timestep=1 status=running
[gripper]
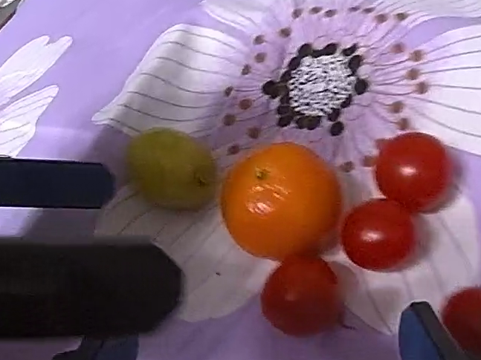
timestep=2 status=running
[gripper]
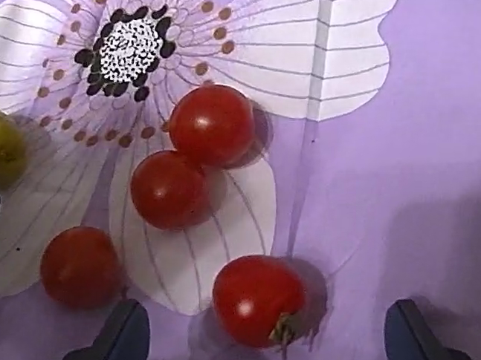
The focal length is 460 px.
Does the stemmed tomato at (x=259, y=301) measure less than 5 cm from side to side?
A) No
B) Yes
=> B) Yes
